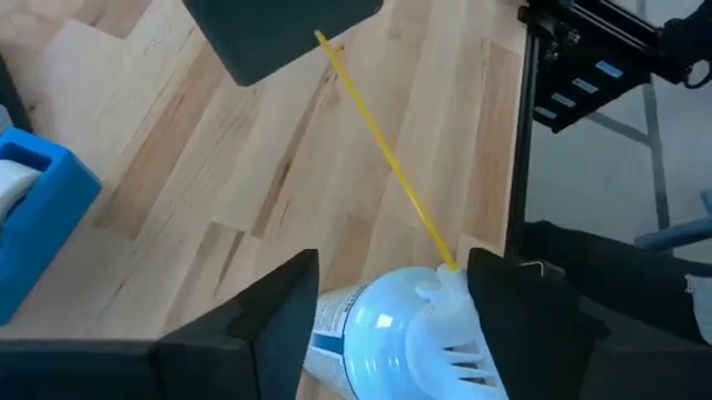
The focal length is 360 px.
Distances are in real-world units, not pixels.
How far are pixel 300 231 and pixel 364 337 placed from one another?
16.2 centimetres

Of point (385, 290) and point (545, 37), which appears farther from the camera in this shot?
point (545, 37)

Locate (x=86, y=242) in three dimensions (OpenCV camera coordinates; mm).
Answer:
(-190, 27, 249)

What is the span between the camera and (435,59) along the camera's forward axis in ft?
1.211

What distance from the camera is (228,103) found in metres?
0.300

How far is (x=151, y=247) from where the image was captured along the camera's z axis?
0.850ft

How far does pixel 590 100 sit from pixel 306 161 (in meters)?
0.607

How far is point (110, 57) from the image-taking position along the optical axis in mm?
284

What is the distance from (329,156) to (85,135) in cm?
18.5

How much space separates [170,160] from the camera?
0.277 meters

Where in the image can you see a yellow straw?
(385, 151)

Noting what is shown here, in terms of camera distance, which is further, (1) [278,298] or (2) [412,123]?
(2) [412,123]

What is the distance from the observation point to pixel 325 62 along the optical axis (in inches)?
13.15

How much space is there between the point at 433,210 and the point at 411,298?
19.2cm

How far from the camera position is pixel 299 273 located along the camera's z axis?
0.085 m

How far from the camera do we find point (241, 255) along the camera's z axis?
274mm

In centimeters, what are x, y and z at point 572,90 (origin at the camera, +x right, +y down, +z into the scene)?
(38.9, -20.5, 64.9)

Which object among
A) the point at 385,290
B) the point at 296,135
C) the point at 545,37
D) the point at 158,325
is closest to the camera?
the point at 385,290
